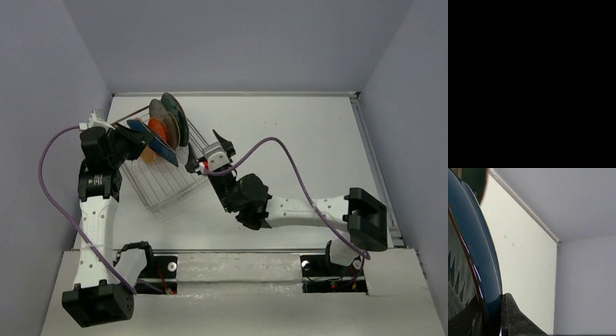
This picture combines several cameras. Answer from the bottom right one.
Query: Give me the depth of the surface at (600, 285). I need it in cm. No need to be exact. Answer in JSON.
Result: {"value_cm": 95}
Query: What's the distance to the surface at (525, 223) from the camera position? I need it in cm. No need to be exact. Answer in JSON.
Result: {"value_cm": 82}
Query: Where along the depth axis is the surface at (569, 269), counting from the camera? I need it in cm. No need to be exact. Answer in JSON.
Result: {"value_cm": 105}
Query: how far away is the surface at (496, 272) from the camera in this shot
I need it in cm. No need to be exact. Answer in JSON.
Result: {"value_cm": 12}
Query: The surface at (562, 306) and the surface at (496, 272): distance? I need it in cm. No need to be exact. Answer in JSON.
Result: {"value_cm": 92}
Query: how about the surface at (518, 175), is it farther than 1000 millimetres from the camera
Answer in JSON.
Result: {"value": false}
